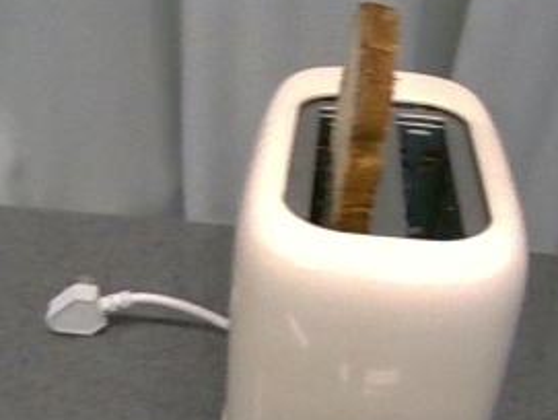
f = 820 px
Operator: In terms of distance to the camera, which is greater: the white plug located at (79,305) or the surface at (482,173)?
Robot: the white plug located at (79,305)
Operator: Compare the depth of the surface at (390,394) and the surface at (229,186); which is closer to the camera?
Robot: the surface at (390,394)
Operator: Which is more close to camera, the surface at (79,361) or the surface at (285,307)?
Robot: the surface at (285,307)
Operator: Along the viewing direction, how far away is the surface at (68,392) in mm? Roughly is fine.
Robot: about 481 millimeters
